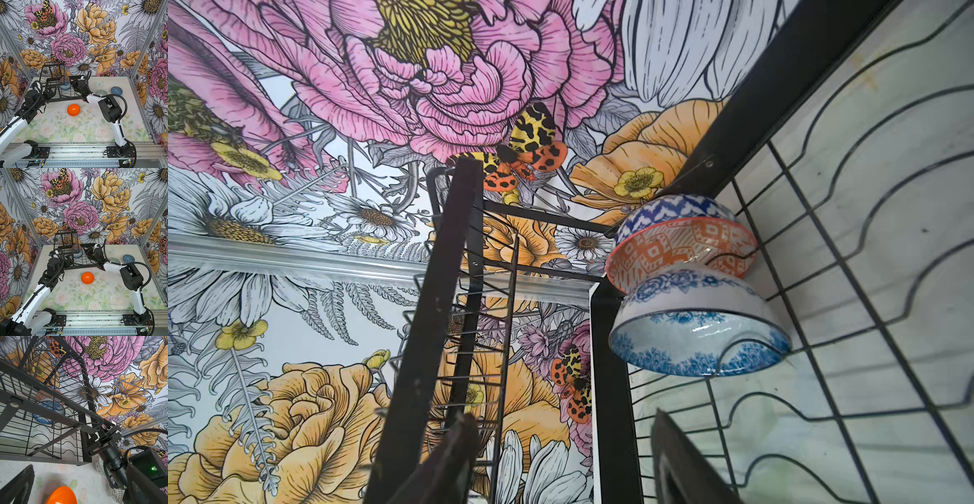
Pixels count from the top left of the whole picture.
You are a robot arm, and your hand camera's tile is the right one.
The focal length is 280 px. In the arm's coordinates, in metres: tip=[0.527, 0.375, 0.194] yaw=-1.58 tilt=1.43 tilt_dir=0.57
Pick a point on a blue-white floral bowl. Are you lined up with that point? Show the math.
Blue-white floral bowl: at (699, 332)
Going straight down, the gripper lands at: (912, 431)
Offset right in the image ≈ -0.116 m
Offset up in the image ≈ 0.075 m
Image right, in the arm's axes = (cos(yaw), sin(yaw)) = (cos(-1.58), sin(-1.58)) = (-0.009, -1.000)
Image up, in the arm's axes = (-sin(yaw), cos(yaw)) = (1.000, -0.009)
Move = offset right × image right + offset up × image up = -0.116 × (-0.009, -1.000) + 0.075 × (1.000, -0.009) = (0.076, 0.115) m
Target = tip + move = (0.527, 0.375) + (0.076, 0.115) = (0.603, 0.490) m
Distance to move = √(0.076² + 0.115²) = 0.138 m
Lined up (within 0.02 m)? 0.138 ≥ 0.02, so no
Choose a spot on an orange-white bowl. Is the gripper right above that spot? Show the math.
Orange-white bowl: at (679, 253)
Going straight down, the gripper lands at: (912, 431)
Offset right in the image ≈ -0.042 m
Offset up in the image ≈ 0.103 m
Image right, in the arm's axes = (cos(yaw), sin(yaw)) = (cos(-1.58), sin(-1.58)) = (-0.009, -1.000)
Image up, in the arm's axes = (-sin(yaw), cos(yaw)) = (1.000, -0.009)
Move = offset right × image right + offset up × image up = -0.042 × (-0.009, -1.000) + 0.103 × (1.000, -0.009) = (0.103, 0.041) m
Target = tip + move = (0.527, 0.375) + (0.103, 0.041) = (0.630, 0.416) m
Distance to move = √(0.103² + 0.041²) = 0.111 m
Lined up (within 0.02 m)? 0.111 ≥ 0.02, so no
